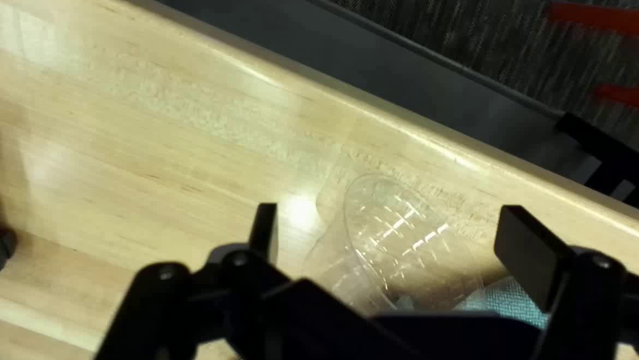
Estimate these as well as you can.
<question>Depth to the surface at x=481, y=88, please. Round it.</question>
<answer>116 centimetres</answer>
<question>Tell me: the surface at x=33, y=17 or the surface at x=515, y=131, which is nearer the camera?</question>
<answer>the surface at x=33, y=17</answer>
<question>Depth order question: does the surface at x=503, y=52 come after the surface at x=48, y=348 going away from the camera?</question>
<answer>yes</answer>
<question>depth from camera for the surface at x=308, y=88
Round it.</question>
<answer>23 centimetres</answer>
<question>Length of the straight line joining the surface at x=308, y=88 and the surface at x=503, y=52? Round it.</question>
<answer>108 centimetres</answer>
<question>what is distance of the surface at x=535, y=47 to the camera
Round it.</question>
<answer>112 centimetres</answer>
